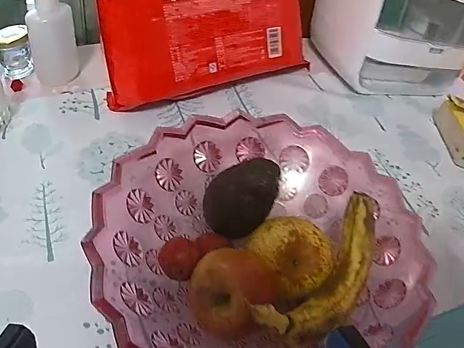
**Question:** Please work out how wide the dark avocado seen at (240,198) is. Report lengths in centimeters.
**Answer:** Around 5.3 cm, I'd say.

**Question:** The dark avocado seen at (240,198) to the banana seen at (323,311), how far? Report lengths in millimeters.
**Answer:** Straight line: 107 mm.

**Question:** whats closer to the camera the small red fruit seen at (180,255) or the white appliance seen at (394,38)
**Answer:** Pretty sure it's the small red fruit.

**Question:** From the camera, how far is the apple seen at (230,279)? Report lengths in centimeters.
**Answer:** Approximately 26.3 cm.

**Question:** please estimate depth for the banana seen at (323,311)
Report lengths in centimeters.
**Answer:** Depth: 26.7 cm.

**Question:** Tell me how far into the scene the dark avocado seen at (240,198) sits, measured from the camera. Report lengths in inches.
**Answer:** 12.0 in from the camera.

